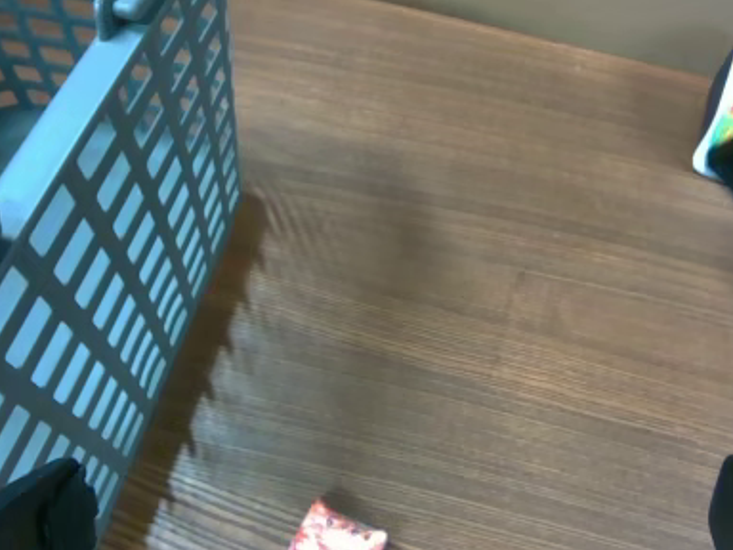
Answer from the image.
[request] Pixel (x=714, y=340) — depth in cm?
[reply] 46 cm
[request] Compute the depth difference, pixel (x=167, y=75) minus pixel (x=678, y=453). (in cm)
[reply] -13 cm
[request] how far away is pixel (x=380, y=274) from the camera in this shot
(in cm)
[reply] 49 cm
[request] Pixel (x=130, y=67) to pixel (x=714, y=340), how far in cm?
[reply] 45 cm
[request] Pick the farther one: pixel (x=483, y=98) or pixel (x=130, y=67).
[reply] Pixel (x=483, y=98)
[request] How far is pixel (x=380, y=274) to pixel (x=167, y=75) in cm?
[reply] 24 cm
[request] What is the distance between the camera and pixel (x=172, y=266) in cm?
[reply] 37 cm
